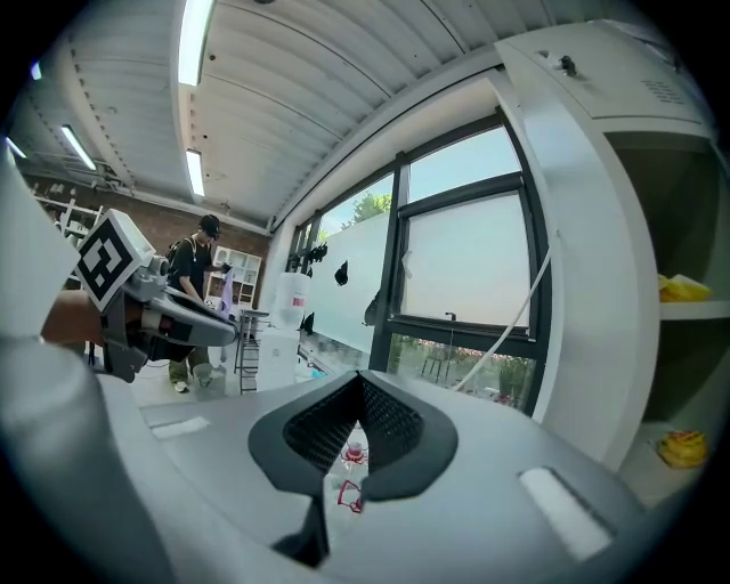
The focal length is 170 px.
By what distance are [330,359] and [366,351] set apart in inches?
24.00

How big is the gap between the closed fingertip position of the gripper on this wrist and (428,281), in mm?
1011

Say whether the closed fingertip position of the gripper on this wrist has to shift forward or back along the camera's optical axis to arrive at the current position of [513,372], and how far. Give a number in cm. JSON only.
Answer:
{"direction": "forward", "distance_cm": 49.6}

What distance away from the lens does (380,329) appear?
1.143m

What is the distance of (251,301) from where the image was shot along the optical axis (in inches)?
134.02

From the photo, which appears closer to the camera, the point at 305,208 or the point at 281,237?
the point at 305,208

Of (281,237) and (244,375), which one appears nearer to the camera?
(244,375)

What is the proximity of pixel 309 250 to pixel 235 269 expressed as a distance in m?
2.033

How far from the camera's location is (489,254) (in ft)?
2.532

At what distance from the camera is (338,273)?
178.2cm

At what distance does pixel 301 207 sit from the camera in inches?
100.92

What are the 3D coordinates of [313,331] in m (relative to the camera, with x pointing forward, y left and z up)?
(2.055, 0.613, -0.555)

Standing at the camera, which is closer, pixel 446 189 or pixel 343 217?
pixel 446 189

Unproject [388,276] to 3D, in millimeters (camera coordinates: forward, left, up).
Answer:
(1177, -178, 69)

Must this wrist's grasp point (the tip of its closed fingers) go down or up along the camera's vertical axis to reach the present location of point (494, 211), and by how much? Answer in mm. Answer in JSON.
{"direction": "up", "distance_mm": 467}

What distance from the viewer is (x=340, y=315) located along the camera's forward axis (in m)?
1.669

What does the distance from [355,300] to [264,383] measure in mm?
996

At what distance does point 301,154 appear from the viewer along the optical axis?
5.908ft

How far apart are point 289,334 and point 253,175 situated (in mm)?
2581

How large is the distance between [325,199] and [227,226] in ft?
8.646

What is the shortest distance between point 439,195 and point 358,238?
2.888ft

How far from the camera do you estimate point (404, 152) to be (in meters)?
1.331

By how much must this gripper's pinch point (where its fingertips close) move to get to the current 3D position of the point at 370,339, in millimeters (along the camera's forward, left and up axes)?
(1205, -66, -359)

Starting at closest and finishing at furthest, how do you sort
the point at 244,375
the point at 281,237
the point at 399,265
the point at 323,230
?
the point at 399,265, the point at 244,375, the point at 323,230, the point at 281,237

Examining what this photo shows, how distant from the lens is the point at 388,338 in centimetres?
116.2

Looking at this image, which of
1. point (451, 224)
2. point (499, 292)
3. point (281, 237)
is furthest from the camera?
point (281, 237)

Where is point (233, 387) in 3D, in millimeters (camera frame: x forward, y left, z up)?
(1483, 1430, -1115)
